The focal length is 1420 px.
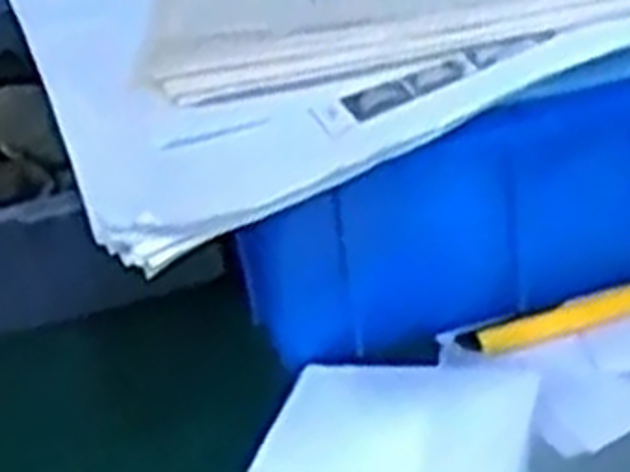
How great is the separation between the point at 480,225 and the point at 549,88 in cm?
5.3

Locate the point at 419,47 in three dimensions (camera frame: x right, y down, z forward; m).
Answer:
(0.031, -0.056, 0.419)

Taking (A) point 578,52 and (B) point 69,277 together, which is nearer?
(A) point 578,52

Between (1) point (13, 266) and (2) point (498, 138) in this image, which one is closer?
(2) point (498, 138)

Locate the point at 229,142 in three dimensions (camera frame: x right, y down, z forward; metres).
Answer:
(-0.024, -0.027, 0.409)

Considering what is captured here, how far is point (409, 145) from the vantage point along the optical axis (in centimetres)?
39.1

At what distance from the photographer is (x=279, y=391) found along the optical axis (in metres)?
0.45

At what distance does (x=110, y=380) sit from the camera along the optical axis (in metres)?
0.47

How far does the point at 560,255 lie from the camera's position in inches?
17.69

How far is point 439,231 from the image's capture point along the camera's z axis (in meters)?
0.44

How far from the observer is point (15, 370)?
48.0cm

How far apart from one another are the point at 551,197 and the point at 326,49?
0.08 meters

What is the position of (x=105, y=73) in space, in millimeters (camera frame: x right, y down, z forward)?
(-66, -51, 449)

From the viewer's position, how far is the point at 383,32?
42.8cm

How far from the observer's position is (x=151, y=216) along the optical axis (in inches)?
14.75

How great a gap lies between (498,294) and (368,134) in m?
0.09

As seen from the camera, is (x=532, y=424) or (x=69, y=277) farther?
(x=69, y=277)

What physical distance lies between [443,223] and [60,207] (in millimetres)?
127

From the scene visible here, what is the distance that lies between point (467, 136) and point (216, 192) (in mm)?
76

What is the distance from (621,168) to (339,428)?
4.64 inches

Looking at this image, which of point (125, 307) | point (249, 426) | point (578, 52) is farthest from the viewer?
point (125, 307)

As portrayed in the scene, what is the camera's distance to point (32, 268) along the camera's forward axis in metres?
0.48

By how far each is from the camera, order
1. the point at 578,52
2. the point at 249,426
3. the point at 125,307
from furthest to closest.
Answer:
the point at 125,307
the point at 249,426
the point at 578,52
